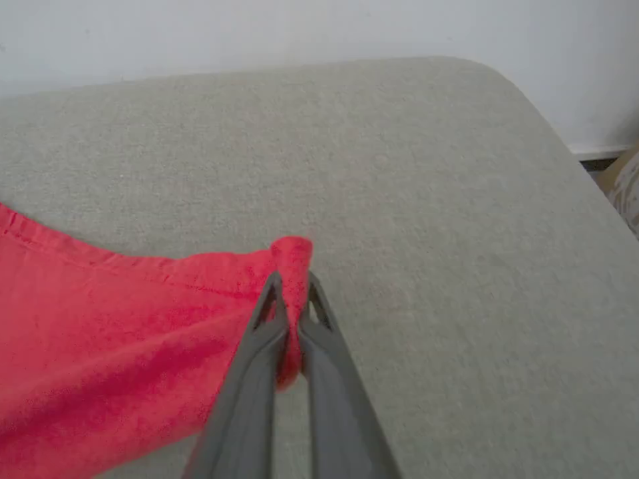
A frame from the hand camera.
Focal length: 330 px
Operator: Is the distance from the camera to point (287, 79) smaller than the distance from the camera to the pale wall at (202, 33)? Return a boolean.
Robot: True
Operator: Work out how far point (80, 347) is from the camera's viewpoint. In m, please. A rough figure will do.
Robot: Around 0.16 m.
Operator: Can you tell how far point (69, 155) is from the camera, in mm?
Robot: The depth is 234 mm.
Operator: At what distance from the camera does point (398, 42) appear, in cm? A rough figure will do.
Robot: It's about 46 cm away.
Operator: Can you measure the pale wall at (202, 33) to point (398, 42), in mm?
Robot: Roughly 255 mm in a straight line.
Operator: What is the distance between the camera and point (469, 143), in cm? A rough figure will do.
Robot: The depth is 28 cm.
